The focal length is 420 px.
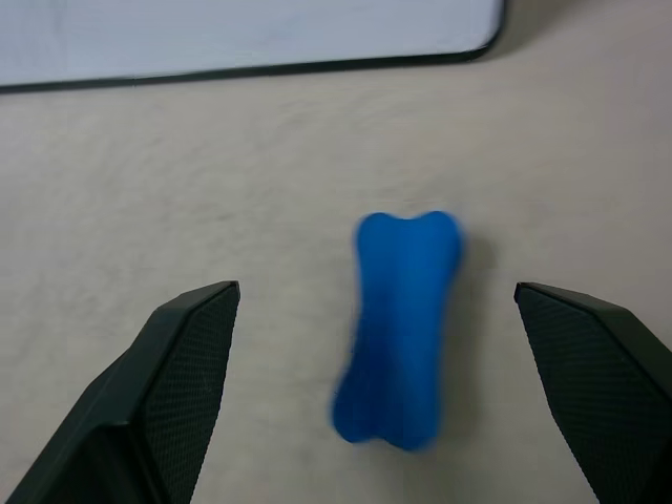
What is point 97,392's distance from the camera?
0.202ft

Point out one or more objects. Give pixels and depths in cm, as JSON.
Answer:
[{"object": "eraser", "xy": [398, 326], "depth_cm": 13.5}]

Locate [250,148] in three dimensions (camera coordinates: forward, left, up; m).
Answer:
(0.210, 0.041, 0.052)

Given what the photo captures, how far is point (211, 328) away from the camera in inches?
3.31

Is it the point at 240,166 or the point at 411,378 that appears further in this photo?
the point at 240,166

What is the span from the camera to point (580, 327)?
0.077m

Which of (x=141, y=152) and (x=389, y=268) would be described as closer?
(x=389, y=268)

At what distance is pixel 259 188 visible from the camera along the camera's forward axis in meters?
0.203

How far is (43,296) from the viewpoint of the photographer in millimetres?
204

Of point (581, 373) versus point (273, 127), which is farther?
point (273, 127)

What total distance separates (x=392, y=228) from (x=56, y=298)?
16.9 centimetres

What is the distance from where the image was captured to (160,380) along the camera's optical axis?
0.062 meters

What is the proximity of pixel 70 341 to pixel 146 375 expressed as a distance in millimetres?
160

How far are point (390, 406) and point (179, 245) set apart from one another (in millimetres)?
131

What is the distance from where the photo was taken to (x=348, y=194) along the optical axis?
191 millimetres

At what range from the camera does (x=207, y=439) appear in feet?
0.265

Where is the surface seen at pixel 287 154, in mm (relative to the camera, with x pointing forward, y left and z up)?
(205, 21, 48)
